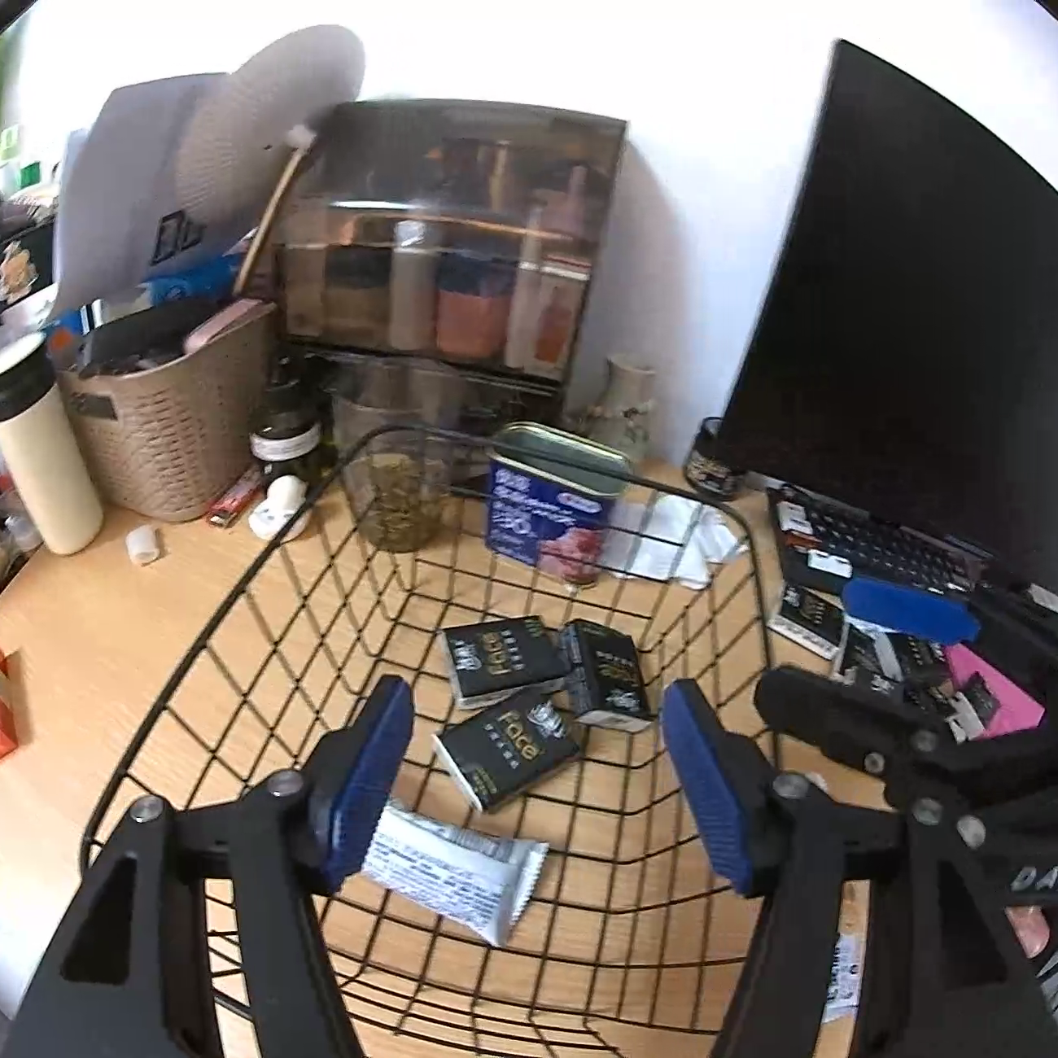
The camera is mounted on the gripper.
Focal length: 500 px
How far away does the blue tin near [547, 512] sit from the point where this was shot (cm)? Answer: 31.1 cm, roughly.
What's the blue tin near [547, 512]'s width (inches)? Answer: 3.1 in, roughly.
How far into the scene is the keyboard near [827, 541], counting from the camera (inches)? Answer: Close to 15.8 in.
